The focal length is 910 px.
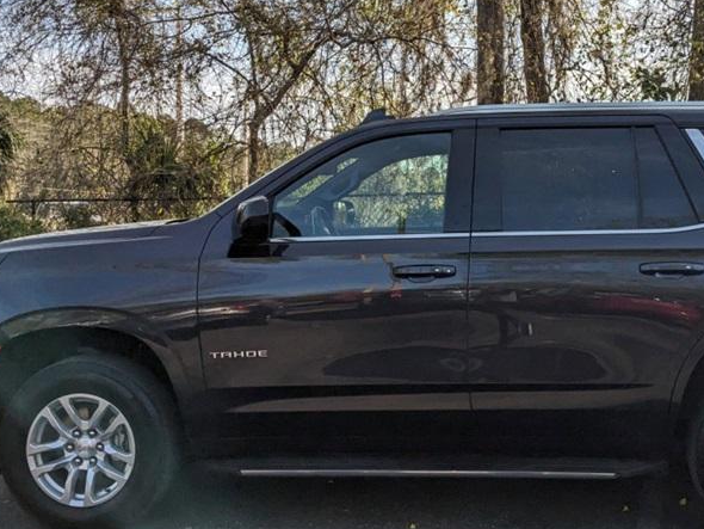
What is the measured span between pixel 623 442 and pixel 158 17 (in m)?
8.20

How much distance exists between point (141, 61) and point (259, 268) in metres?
7.17

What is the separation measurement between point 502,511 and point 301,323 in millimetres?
1402

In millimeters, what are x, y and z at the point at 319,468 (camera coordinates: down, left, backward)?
(897, 139, -4116)

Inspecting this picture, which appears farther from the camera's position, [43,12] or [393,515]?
[43,12]

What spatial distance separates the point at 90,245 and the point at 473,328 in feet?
5.94

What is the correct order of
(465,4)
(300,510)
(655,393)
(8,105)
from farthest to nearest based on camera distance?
(8,105) > (465,4) > (300,510) > (655,393)

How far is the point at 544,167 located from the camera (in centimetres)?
412

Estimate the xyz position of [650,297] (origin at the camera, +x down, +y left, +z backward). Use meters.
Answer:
(0.15, -1.29, -3.84)

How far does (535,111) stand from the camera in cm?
421

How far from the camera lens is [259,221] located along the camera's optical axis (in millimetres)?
4115

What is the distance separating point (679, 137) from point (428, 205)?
47.3 inches

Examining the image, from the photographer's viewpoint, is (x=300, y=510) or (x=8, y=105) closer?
(x=300, y=510)

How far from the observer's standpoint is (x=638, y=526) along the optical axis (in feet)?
13.9

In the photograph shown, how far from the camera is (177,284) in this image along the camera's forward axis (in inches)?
166

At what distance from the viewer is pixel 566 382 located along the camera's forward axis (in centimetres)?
395

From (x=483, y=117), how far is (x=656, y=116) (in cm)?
81

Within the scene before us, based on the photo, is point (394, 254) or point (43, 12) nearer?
point (394, 254)

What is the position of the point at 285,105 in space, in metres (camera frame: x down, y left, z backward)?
(-1.83, 0.76, -10.45)

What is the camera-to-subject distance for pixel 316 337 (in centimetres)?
409

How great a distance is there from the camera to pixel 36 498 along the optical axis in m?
4.34

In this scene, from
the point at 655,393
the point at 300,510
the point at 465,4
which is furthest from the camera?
the point at 465,4

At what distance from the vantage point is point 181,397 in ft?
13.9
